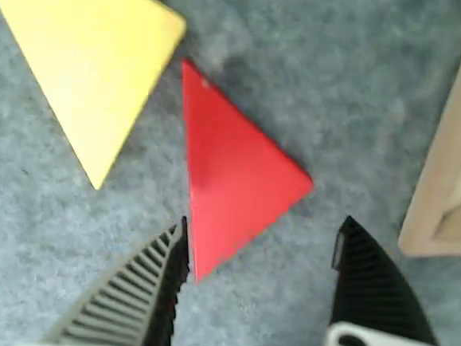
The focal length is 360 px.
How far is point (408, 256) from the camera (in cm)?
17.1
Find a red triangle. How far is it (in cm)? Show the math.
Position in the image: (232, 175)
Endpoints: (188, 171), (296, 165)
Apparent span = sqrt((296 - 188)^2 + (171 - 165)^2) = 108 px
Actual span: about 4.2 cm
Distance = focal length * actual span / apparent span = 360 * 4.2 / 108 = 14.0 cm
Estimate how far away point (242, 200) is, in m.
0.147
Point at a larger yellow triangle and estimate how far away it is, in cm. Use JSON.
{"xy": [90, 64], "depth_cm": 11.4}
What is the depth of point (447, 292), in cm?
18.7
